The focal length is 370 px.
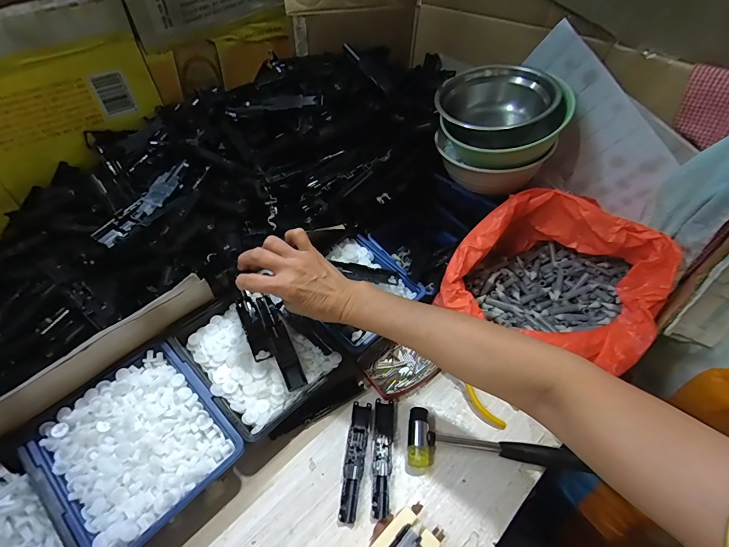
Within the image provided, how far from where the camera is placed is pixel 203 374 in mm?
404

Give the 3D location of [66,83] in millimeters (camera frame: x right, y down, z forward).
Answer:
(-371, -236, 457)

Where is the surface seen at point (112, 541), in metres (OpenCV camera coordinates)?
(-0.216, 0.230, 0.315)

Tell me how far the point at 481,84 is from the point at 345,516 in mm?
555

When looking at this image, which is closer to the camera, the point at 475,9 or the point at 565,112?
the point at 565,112

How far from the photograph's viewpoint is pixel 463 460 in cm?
41.2

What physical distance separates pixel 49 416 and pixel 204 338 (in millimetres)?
157

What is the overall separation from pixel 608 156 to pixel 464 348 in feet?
1.255

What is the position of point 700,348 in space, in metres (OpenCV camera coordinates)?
(0.429, 0.095, 0.469)

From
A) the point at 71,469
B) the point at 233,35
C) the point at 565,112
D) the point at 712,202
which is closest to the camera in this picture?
the point at 71,469

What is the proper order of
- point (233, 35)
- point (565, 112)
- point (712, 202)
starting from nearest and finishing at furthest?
point (712, 202) → point (565, 112) → point (233, 35)

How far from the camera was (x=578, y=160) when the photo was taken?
20.90 inches

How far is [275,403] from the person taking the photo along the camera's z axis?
0.402 meters

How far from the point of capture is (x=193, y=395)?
1.267 ft

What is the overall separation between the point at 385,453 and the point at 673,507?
0.255 m

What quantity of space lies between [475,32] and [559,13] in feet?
0.447

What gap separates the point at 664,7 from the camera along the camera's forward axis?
38.0cm

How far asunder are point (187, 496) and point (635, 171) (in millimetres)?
650

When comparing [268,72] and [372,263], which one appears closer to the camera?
[372,263]

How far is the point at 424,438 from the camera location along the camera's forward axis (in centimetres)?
40.9

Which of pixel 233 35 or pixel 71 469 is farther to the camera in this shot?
pixel 233 35

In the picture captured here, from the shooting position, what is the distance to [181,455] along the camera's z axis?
14.29 inches

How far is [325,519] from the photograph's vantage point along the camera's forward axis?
0.375 meters
